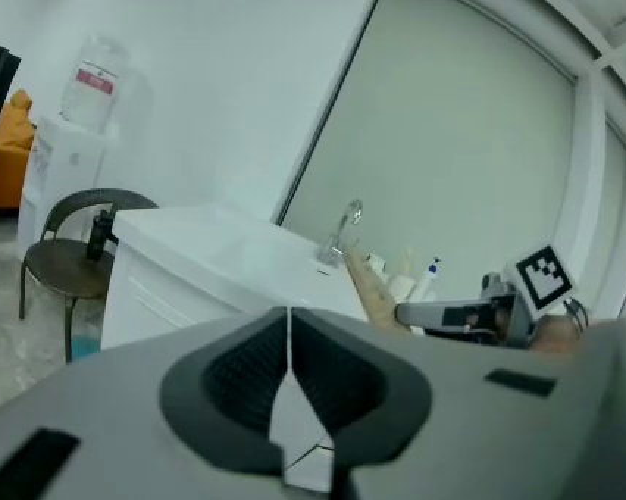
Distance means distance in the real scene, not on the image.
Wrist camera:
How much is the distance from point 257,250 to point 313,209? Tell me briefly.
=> Around 386 mm, point to point.
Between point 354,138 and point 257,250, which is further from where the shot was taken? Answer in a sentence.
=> Point 354,138 sits farther back.
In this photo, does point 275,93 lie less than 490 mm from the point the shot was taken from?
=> no
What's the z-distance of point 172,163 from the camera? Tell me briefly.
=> Around 816 mm.
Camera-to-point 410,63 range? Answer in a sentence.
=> It's about 827 mm away.
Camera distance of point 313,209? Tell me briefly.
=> Depth: 992 mm.
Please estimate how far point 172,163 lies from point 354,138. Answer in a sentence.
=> It comes to 843 mm.
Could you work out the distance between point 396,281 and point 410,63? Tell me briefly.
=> Approximately 1046 mm.
